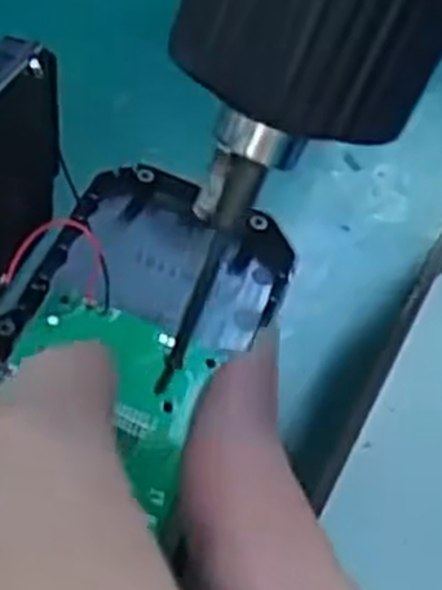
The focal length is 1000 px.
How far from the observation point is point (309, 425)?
0.749ft

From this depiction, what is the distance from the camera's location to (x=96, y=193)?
0.815 ft

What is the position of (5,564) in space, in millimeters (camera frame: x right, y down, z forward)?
(-21, 26, 99)

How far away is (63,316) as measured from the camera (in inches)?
8.67

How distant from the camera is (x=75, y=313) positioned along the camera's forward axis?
0.729 feet

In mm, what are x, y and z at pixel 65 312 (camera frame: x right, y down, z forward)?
(-35, 4, 221)

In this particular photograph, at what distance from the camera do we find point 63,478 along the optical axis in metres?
0.107

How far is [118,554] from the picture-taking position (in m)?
0.102

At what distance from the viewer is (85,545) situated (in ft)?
0.333

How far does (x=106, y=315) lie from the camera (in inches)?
8.81

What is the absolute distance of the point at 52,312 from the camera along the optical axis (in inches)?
8.65
